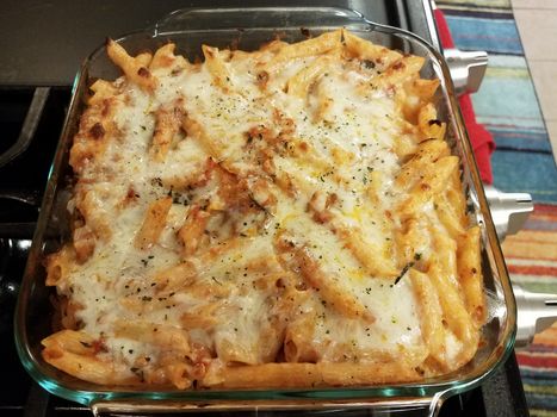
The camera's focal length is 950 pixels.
(1) Along its longest axis, how long is the glass dish handle at x=257, y=17, in cm? Format: JSON
Solution: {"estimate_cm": 12.5}
